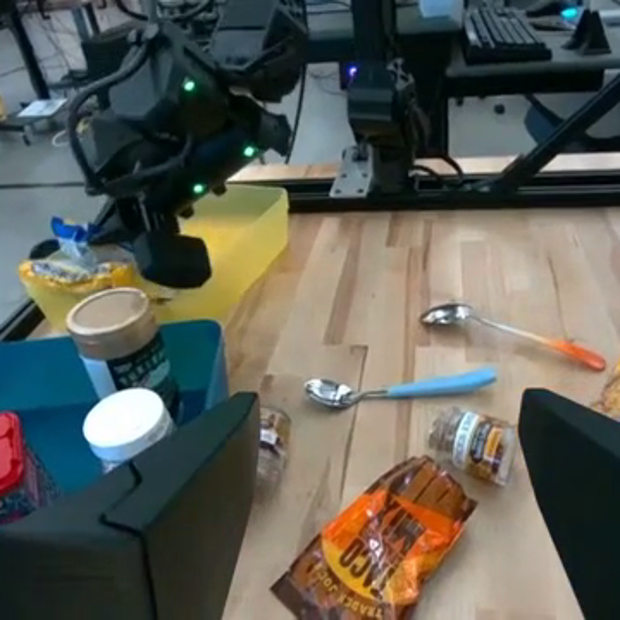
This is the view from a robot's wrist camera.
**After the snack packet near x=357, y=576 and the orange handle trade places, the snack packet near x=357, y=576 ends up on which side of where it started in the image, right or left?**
Right.

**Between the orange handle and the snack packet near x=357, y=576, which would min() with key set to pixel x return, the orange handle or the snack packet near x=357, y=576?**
The snack packet.

